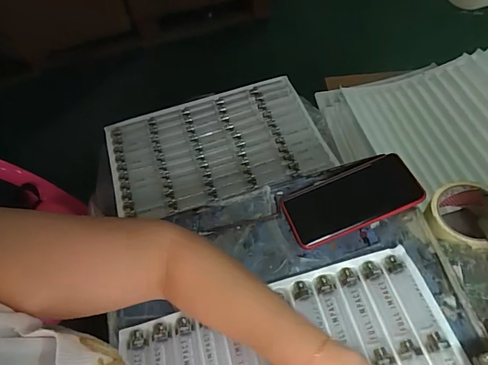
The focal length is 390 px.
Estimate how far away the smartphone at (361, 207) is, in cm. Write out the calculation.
Edge pixels: (289, 227), (412, 173)
True size across the line of sight ≈ 16.9 cm
Apparent size = √((412 − 289)² + (227 − 173)²) = 134 px
Depth = focal length × true size ÷ apparent size = 390 × 16.9 ÷ 134 = 49.2 cm
